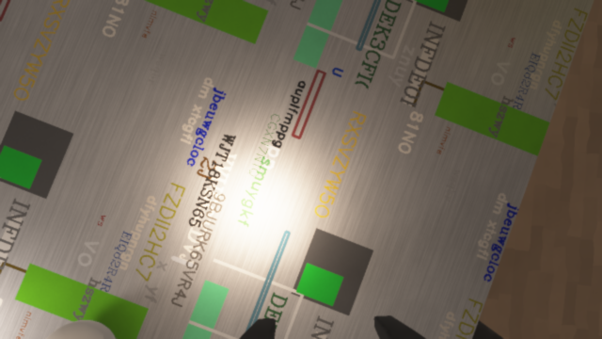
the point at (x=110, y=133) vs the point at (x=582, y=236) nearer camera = point at (x=110, y=133)
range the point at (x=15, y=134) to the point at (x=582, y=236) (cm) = 120.1
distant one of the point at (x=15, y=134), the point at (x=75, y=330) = point at (x=15, y=134)
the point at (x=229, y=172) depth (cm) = 17.1
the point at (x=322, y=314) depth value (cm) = 17.0
